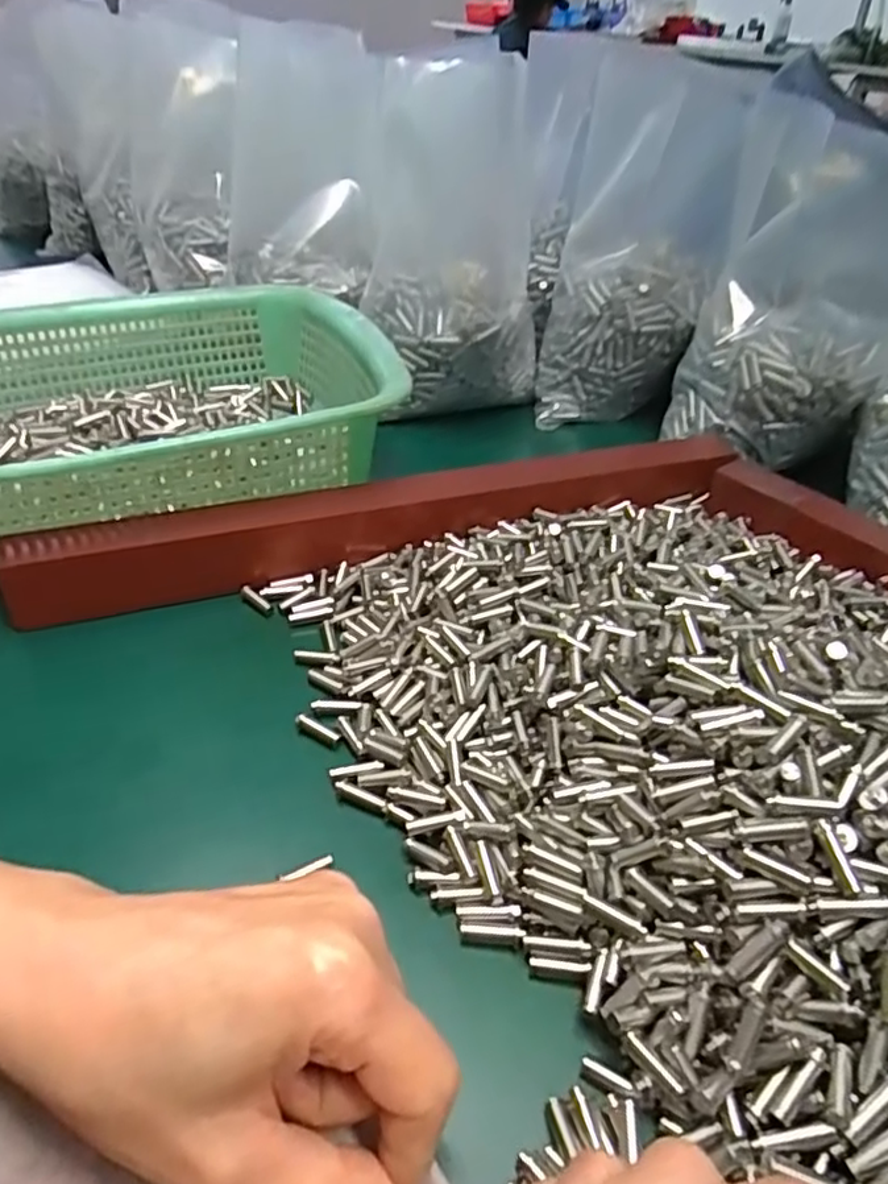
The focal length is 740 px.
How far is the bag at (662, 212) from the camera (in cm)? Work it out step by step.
Opposite edges: (674, 50), (593, 421)
Real size: about 26.4 cm
Size in pixels = sqrt((674 - 593)^2 + (421 - 50)^2) = 380 px
Depth = focal length * real size / size in pixels = 740 * 26.4 / 380 = 51.4 cm
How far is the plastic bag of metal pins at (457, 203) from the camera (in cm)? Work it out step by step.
Opposite edges: (445, 48), (457, 411)
Real size: about 25.2 cm
Size in pixels = sqrt((457 - 445)^2 + (411 - 48)^2) = 363 px
Depth = focal length * real size / size in pixels = 740 * 25.2 / 363 = 51.4 cm
